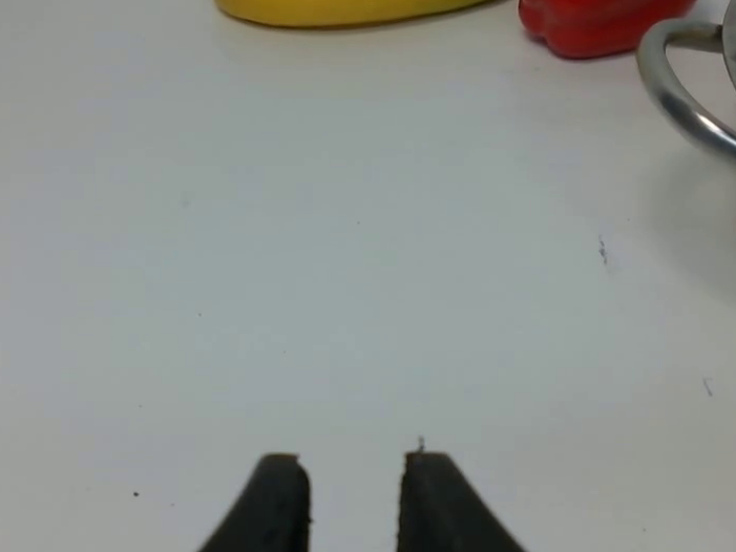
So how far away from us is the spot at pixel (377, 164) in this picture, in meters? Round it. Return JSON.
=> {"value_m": 0.39}
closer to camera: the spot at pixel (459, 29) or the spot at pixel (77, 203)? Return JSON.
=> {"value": "spot at pixel (77, 203)"}
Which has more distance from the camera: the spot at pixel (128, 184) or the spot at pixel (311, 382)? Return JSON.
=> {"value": "spot at pixel (128, 184)"}
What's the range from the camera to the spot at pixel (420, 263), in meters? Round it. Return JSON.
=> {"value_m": 0.34}
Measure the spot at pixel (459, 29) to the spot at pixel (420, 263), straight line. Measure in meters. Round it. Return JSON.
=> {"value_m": 0.19}
